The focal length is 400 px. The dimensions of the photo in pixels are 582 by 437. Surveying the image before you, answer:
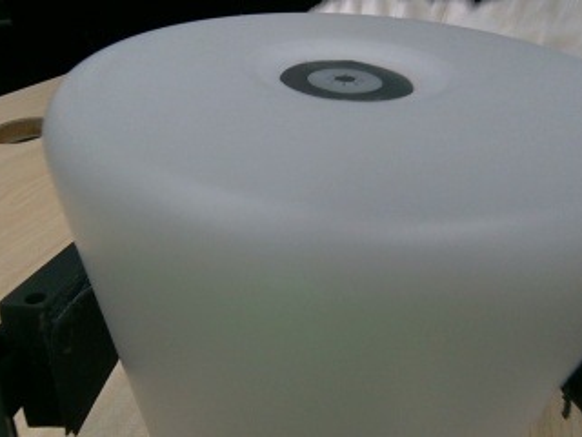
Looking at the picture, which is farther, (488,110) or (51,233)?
(51,233)

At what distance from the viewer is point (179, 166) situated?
0.033m

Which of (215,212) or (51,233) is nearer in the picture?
(215,212)

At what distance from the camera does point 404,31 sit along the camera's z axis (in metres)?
0.070

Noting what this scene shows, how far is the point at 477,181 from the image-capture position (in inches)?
1.38

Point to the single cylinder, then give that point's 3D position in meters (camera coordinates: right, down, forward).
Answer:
(351,254), at (0.005, 0.003, 0.033)

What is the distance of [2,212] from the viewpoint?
0.226 m

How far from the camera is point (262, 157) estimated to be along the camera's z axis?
1.39 inches

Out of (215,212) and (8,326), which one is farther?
(8,326)

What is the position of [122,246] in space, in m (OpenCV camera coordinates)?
(-0.016, 0.003, 0.036)

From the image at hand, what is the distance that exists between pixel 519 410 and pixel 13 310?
70 mm

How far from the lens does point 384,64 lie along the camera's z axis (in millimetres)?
61

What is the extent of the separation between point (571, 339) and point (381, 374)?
0.019 m

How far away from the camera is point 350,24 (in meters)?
0.072

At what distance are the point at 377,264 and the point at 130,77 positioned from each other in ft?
0.118

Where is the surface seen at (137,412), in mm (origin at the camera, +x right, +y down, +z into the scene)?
(-55, 69, 138)

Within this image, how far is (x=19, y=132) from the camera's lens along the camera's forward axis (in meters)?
0.328
